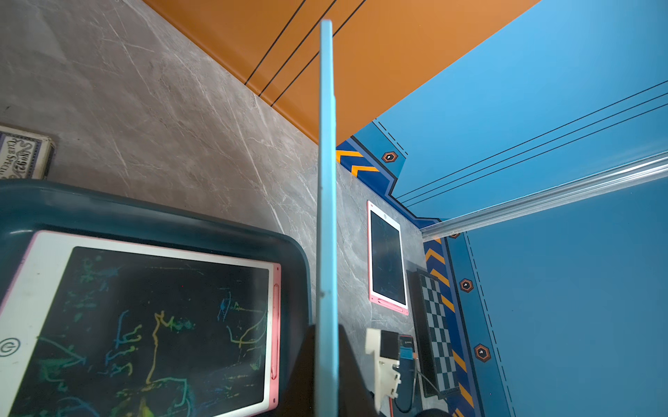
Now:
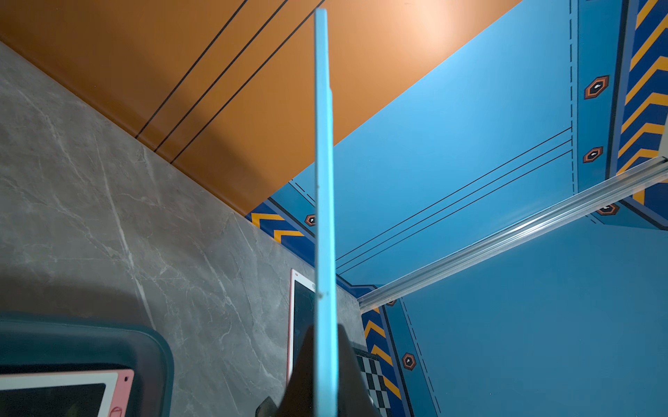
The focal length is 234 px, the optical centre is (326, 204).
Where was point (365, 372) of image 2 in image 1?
[427, 288]
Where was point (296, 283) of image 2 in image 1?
[372, 212]
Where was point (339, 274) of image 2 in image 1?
[406, 207]
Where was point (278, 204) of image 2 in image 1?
[359, 141]
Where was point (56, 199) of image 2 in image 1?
[217, 145]
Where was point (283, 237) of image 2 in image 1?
[359, 171]
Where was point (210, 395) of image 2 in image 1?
hidden
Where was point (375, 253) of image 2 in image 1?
[444, 190]
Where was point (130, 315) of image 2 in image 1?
[272, 229]
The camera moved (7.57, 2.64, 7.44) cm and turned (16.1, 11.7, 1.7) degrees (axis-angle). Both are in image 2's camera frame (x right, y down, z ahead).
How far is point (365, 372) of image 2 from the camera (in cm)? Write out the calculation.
Same point in image 1: (427, 288)
Lens distortion: small, but non-square pixels can throw off triangulation
Depth ≈ 63.5 cm
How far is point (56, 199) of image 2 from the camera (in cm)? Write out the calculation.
Same point in image 1: (217, 145)
Lens distortion: small
Without the rotation = (217, 145) rotated by (-16.1, -11.7, -1.7) degrees = (155, 213)
Shift in x = 155 - 56 = 99 px
Pixels from centre = 155 - 326 = -171 px
Depth = (focal length * move right - pixels from centre * move ahead) / shift = (234 * 7.57 - (-171) * 7.44) / 99 = (1771.38 - (-1272.24)) / 99 = 3043.62 / 99 = 30.7 cm
